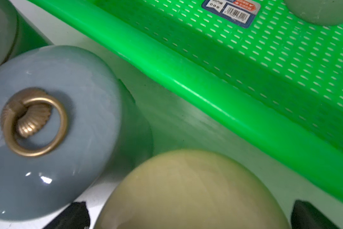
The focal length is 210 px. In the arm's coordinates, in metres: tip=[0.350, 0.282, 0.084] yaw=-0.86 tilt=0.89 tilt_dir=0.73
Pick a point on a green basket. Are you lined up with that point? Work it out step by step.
Green basket: at (179, 85)
Going straight down, the gripper lands at: (188, 212)
Offset right in the image: about -0.003 m
Offset up in the image: about 0.045 m
Image right, in the arm's axes = (cos(yaw), sin(yaw)) = (cos(-0.86), sin(-0.86)) = (0.652, -0.758)
Image up, in the arm's axes = (-sin(yaw), cos(yaw)) = (0.758, 0.652)
Move = offset right * image right + offset up * image up = -0.003 * (0.652, -0.758) + 0.045 * (0.758, 0.652) = (0.032, 0.032) m
Target = tip + move = (0.350, 0.282) + (0.032, 0.032) = (0.382, 0.314) m
Length of the move = sqrt(0.032^2 + 0.032^2) = 0.045 m
Lined up (within 0.02 m)? 0.045 >= 0.02, so no
